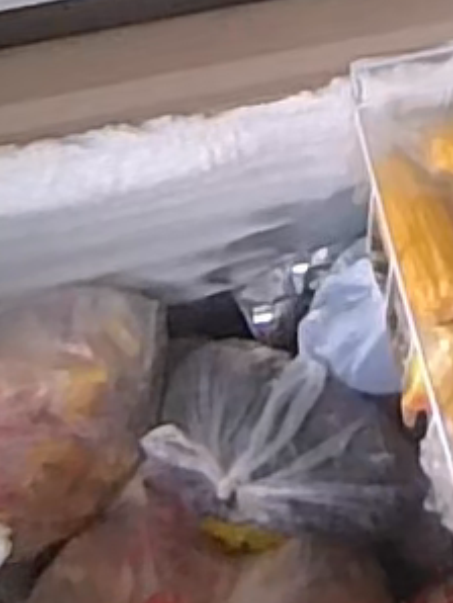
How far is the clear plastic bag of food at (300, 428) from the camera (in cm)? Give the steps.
Opposite edges: (162, 407), (425, 488)
Real size: about 24.9 cm
Size in pixels = sqrt((425 - 162)^2 + (488 - 407)^2) = 275 px
Focal length: about 1180 px
Distance from the camera = focal length * real size / size in pixels = 1180 * 24.9 / 275 = 106.8 cm
